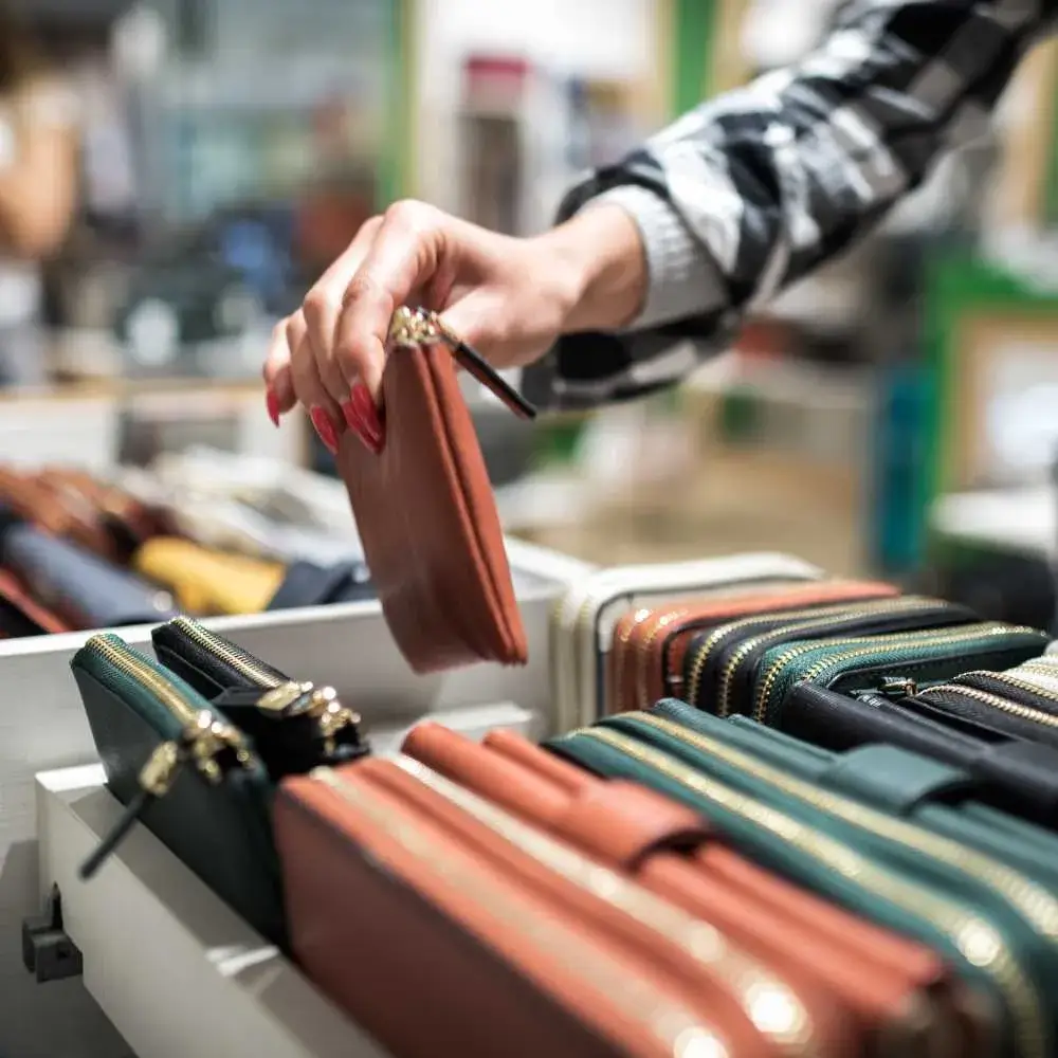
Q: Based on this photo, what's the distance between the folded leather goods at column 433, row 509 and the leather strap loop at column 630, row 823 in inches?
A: 6.8 in
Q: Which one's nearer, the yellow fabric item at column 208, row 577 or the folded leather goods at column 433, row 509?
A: the folded leather goods
